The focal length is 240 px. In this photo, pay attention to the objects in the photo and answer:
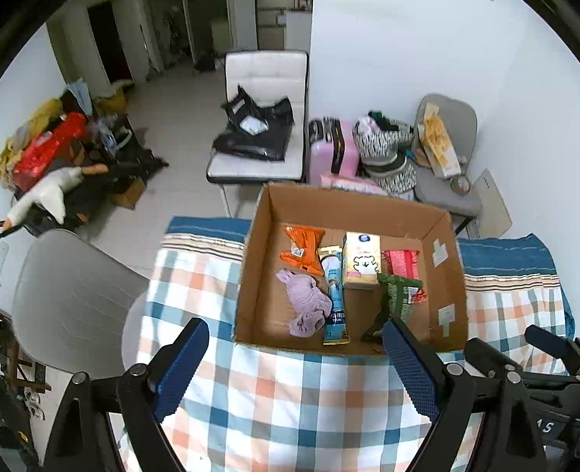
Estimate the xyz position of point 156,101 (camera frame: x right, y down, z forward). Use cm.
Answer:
(-166.2, -170.5, 227.2)

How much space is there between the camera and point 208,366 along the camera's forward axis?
0.328m

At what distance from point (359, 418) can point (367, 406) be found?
24mm

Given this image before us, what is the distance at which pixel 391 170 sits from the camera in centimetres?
91.1

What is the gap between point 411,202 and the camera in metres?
0.366

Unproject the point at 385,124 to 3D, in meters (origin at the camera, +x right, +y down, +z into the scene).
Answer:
(0.444, -0.531, 0.963)

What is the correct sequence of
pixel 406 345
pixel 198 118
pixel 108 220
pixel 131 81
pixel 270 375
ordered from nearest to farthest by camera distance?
1. pixel 406 345
2. pixel 270 375
3. pixel 108 220
4. pixel 198 118
5. pixel 131 81

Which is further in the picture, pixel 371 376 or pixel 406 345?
pixel 371 376

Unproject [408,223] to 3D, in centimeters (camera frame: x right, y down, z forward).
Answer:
(22.3, -2.6, 40.6)

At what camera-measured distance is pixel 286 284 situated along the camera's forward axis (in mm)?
406

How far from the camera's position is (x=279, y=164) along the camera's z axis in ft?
3.232

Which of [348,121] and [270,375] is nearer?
[270,375]

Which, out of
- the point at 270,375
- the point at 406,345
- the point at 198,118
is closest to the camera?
the point at 406,345

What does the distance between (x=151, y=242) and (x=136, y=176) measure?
1.788 feet

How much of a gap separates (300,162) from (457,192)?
0.744m

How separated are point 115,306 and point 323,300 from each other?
2.071ft

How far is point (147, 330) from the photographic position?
13.76 inches

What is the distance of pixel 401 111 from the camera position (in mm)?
972

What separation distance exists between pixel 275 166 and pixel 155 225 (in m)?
0.919

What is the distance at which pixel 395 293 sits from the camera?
1.082 feet

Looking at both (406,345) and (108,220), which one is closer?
(406,345)

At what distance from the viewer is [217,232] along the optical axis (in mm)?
444

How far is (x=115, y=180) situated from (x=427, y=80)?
6.349 feet
